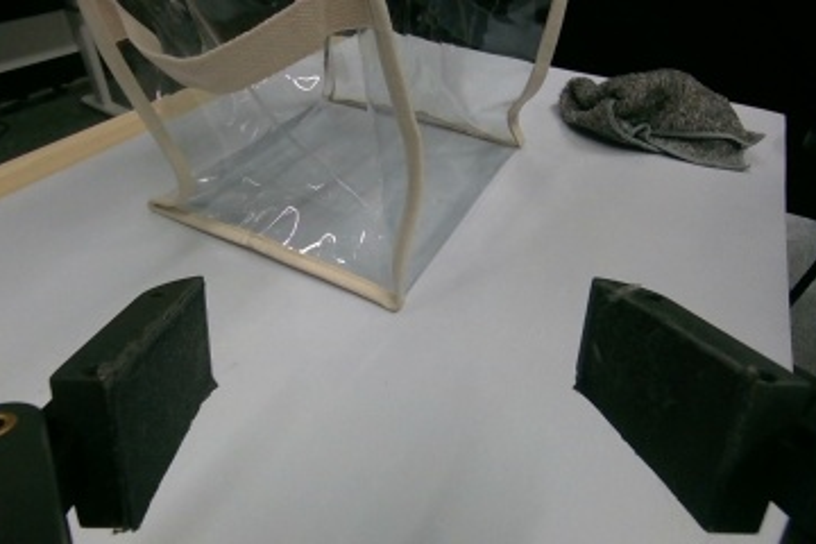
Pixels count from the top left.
Would the grey cloth at (x=658, y=109) go between two walls 10 centimetres apart? Return a boolean.
=> true
From the camera, how far is the grey cloth at (x=658, y=109)? Round it. Tell me briefly.
=> Maybe 44 centimetres.
